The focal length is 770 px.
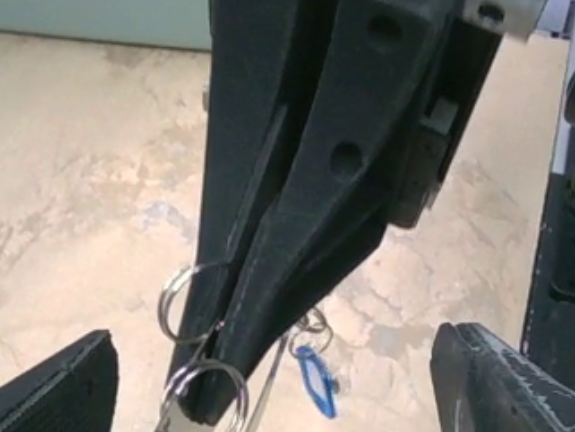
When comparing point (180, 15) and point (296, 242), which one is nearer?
point (296, 242)

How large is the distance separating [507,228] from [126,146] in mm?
316

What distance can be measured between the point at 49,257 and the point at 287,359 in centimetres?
19.4

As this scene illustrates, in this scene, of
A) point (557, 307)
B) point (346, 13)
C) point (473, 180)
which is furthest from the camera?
point (473, 180)

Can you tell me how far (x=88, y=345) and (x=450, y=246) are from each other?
0.46m

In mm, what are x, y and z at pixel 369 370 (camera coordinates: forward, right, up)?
(494, 53, -99)

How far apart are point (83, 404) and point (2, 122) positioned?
0.61 m

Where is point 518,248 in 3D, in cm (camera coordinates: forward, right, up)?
(56.3, 17.2, -2.4)

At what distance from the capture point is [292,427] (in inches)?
18.39

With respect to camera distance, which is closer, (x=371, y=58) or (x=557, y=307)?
(x=371, y=58)

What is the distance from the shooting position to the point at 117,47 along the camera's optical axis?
749 millimetres

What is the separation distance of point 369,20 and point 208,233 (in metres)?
0.07

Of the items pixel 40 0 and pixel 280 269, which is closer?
pixel 280 269

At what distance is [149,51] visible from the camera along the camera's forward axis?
2.433 feet

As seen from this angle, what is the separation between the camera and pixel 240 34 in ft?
0.56

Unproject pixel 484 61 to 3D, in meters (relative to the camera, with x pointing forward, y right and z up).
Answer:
(0.189, 0.049, 0.038)

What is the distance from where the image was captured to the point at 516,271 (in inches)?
21.53

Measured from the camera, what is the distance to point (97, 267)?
0.56 meters

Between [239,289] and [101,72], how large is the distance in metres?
0.58

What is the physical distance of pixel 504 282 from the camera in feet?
1.77

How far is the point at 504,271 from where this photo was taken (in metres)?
0.55

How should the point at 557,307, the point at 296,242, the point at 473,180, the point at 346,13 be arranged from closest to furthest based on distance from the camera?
1. the point at 346,13
2. the point at 296,242
3. the point at 557,307
4. the point at 473,180

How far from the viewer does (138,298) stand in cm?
53.7
